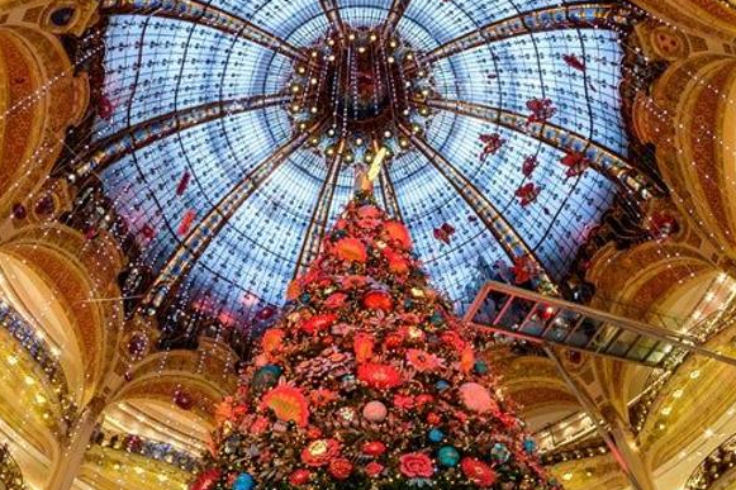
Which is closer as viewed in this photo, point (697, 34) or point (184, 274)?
point (697, 34)

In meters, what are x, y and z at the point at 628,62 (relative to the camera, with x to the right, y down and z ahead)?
(4.57, -3.20, 17.74)

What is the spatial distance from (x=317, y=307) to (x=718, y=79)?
9290mm

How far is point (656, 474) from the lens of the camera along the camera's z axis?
746 inches

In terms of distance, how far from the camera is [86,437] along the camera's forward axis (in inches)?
696

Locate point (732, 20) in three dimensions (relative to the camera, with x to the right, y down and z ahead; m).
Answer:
(4.97, -3.06, 13.81)

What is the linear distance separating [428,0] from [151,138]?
230 inches

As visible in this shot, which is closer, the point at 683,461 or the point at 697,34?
the point at 697,34

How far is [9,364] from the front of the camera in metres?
18.4

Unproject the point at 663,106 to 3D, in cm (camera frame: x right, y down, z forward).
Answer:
(516, -242, 1773)

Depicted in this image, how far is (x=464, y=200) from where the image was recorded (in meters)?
20.6

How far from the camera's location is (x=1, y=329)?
60.2 ft

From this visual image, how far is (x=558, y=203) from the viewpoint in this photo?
20236 mm

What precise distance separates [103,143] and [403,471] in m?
11.8

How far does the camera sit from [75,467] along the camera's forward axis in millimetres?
17300

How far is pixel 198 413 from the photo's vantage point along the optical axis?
20721 mm

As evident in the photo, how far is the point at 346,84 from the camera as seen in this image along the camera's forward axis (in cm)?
1958

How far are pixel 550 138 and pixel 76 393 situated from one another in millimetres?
10117

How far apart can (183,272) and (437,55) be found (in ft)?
21.9

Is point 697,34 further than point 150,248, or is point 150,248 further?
point 150,248

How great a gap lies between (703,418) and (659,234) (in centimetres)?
341
